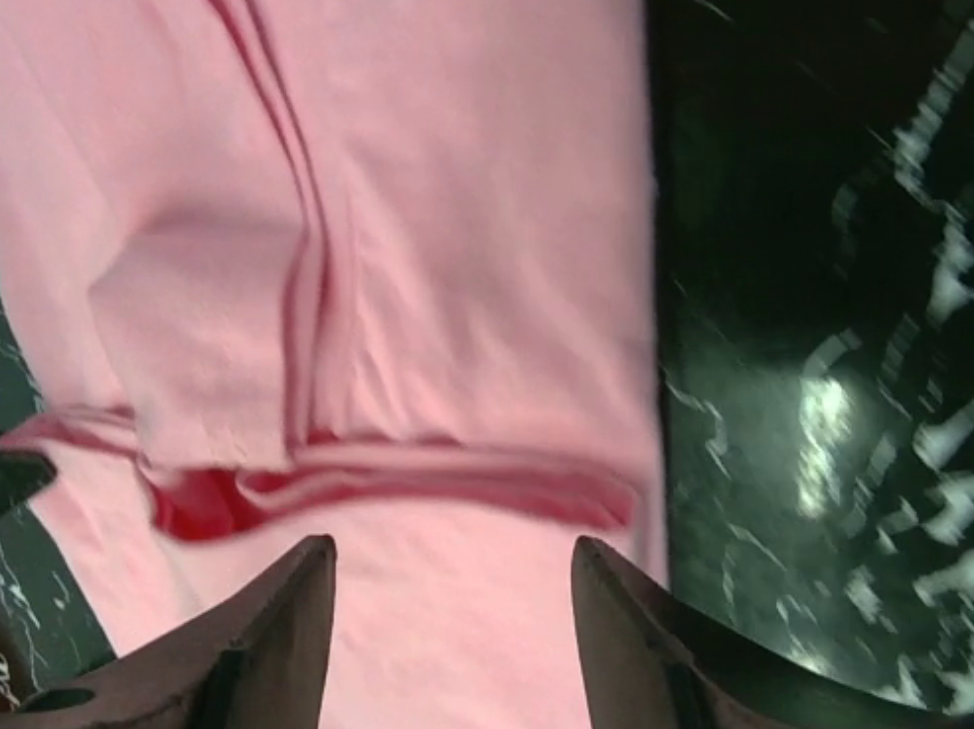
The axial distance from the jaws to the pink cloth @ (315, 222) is 8.0 cm.
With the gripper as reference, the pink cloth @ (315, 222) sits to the left.
